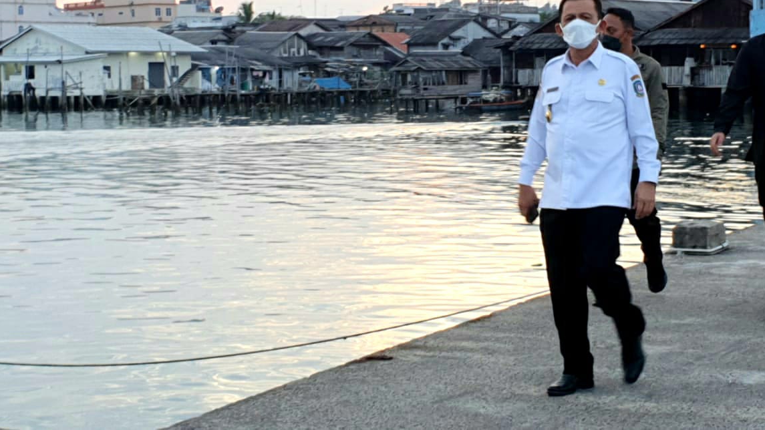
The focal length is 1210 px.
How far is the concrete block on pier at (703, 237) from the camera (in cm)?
854.7
